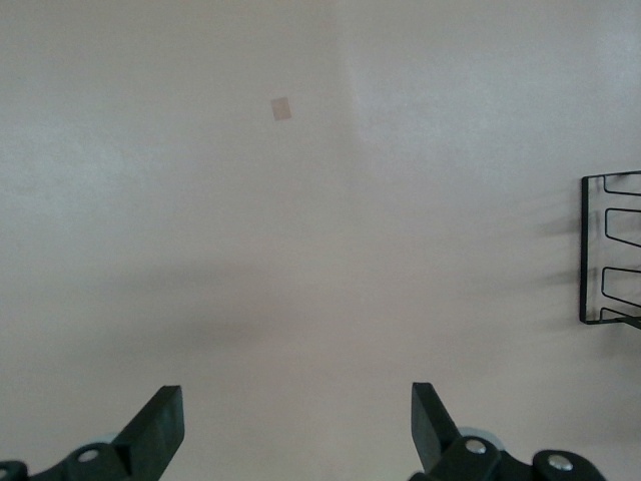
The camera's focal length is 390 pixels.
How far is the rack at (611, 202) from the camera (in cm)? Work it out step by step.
Actual size ≈ 22.7 cm
Opposite edges: (610, 173), (610, 323)
Size in the image = 323 − 173 = 150 px
Distance = focal length × actual size / size in the image = 390 × 22.7 / 150 = 59.0 cm
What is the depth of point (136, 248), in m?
0.575
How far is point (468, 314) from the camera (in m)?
0.595
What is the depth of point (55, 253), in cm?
57.5
